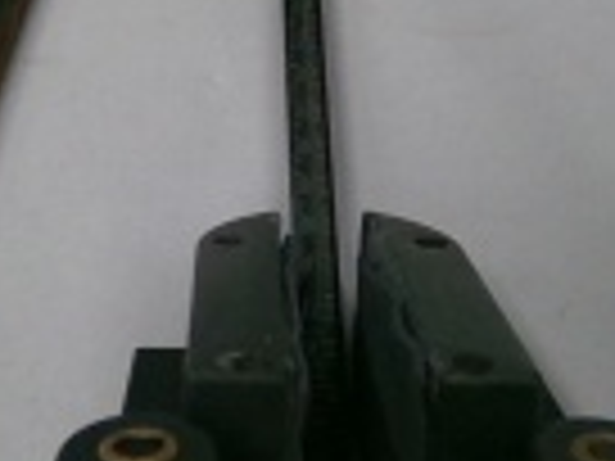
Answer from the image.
Okay, the point at [83, 327] versus the point at [440, 314]: which one's closer to the camera?
[A] the point at [83, 327]
[B] the point at [440, 314]
Answer: B
Could you estimate how far the point at [214, 436] is from the camera?
[A] 4.2 centimeters
[B] 7.1 centimeters
[C] 12.1 centimeters
[D] 2.4 centimeters
Answer: B
How far does the point at [246, 38] lie from the point of view of this shot?
[A] 26.6 centimeters
[B] 12.8 centimeters
[C] 55.1 centimeters
Answer: B
How much distance separates the camera from the point at [287, 70]?
[A] 25.7 centimeters
[B] 106.6 centimeters
[C] 12.6 centimeters
[D] 52.3 centimeters
Answer: C
